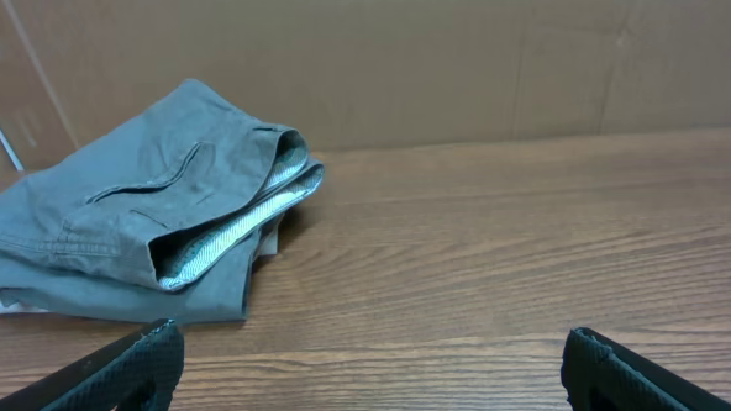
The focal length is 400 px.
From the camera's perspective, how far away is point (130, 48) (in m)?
0.55

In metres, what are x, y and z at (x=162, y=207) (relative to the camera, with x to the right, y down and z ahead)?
(-0.172, 0.002, 0.343)

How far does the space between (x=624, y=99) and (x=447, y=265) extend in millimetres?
451

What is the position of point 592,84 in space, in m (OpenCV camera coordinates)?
(0.340, -0.181, 0.587)

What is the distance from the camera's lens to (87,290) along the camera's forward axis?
313mm

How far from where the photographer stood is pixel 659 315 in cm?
30.7

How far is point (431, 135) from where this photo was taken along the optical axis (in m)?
0.62

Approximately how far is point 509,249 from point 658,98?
0.43 meters

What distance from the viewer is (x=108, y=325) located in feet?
1.11

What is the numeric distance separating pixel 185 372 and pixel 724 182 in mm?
611

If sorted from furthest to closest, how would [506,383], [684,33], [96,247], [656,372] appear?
[684,33] → [96,247] → [506,383] → [656,372]

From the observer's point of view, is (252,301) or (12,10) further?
(12,10)

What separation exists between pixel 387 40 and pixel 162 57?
30.9 cm

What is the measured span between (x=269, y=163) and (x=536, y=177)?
33.9 centimetres

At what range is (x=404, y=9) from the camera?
52.7 cm

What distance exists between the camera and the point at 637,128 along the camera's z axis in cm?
62.5

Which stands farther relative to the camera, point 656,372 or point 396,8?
point 396,8

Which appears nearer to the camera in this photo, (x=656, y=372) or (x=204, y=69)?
(x=656, y=372)

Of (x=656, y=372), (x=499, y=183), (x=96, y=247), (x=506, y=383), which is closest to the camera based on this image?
(x=656, y=372)

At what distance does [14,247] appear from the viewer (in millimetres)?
325

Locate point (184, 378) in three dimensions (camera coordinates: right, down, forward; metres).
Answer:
(-0.129, 0.124, 0.289)

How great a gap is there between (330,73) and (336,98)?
36 millimetres

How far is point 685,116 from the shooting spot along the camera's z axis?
61.8cm
